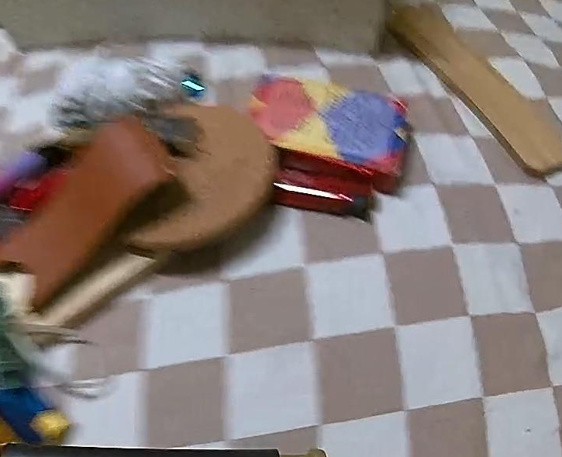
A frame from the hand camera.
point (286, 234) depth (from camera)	247mm.
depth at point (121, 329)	221mm.
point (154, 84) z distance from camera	271mm.
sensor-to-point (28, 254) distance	223mm.
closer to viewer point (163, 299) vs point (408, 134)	Point (163, 299).
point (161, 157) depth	230mm.
